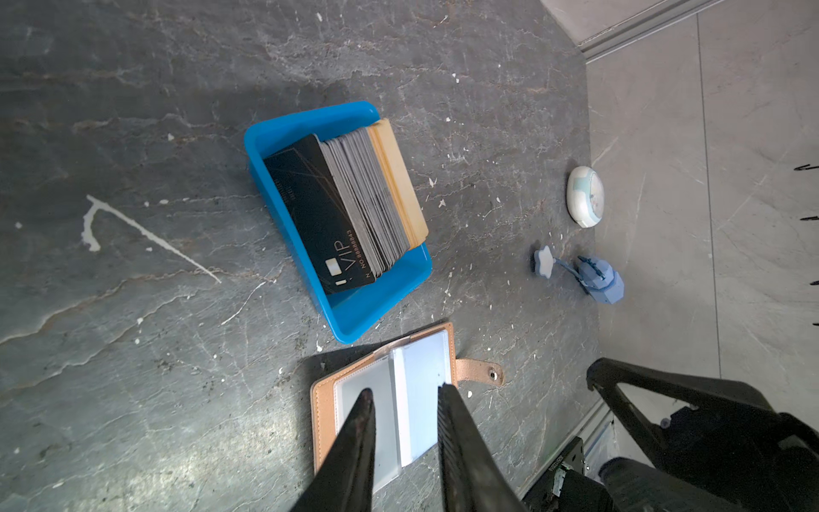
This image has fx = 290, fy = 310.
Increasing the gripper's distance from the credit cards at (350, 208) requires a lateral move to the right.
Given the location of the credit cards at (350, 208), the move that brings the blue tray at (376, 305) there in camera terms is 1.4 cm left, 6.2 cm up and 2.6 cm back.
